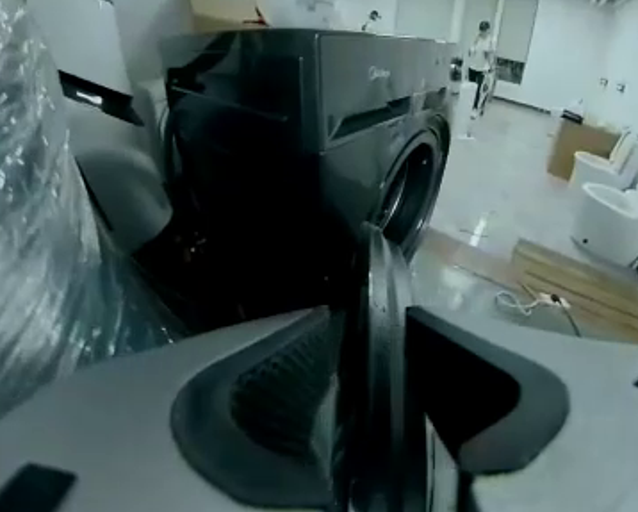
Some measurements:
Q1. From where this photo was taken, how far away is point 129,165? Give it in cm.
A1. 70.6 centimetres

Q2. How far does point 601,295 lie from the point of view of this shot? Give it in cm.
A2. 99.0 centimetres

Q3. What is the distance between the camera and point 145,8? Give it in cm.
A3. 79.3 centimetres

